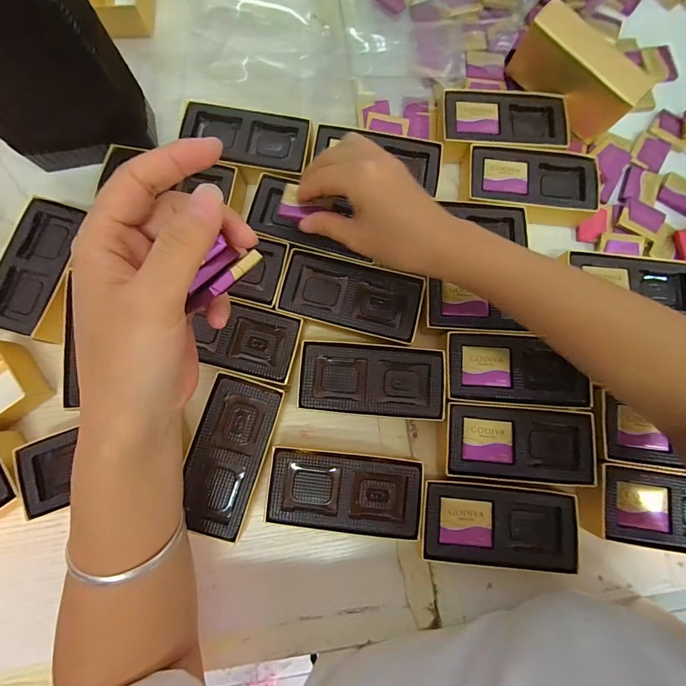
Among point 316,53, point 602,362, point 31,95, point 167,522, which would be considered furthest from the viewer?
point 316,53

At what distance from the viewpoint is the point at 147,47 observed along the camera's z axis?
36.2cm

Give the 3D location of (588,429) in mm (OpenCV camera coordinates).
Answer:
(192, 67, 278)

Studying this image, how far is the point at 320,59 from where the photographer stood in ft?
1.186

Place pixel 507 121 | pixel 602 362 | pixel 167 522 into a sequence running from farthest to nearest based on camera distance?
pixel 507 121 > pixel 602 362 > pixel 167 522

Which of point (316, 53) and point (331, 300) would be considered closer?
point (331, 300)

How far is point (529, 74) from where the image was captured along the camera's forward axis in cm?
33.8

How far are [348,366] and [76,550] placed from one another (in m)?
0.195

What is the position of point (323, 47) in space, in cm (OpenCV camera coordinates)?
(-2.0, -30.6, 36.4)

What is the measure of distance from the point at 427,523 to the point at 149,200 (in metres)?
0.268

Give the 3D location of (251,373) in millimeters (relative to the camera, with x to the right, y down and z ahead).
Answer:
(-73, 24, 285)

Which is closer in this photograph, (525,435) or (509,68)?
(525,435)

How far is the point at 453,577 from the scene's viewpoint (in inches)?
11.33

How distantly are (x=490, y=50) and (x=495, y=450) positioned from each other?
39.2 centimetres

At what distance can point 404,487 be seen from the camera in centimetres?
27.2

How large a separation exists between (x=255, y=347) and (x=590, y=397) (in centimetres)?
27.0

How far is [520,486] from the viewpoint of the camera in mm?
272

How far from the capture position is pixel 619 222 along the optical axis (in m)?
0.333

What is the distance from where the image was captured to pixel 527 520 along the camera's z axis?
27.0cm

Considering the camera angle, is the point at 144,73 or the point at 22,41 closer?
the point at 22,41

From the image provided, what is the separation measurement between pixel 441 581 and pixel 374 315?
0.219m

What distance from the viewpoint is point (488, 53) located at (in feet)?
1.172

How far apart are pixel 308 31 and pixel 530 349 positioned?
15.34 inches
